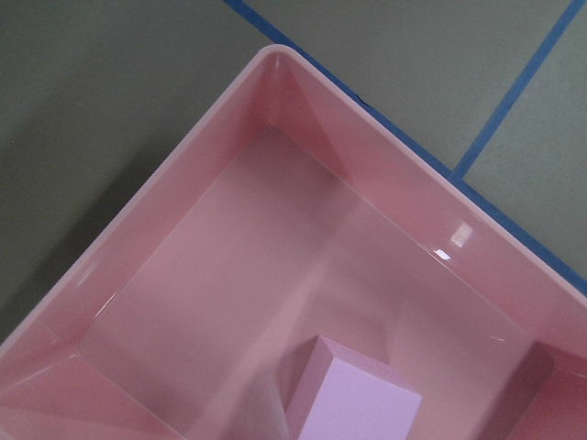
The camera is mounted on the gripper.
the spot at pixel column 554, row 154 depth estimate: 35.3 centimetres
camera range to the spot at pixel column 289, row 423: 29.1 centimetres
distance from camera to the spot at pixel column 439, row 284: 33.2 centimetres
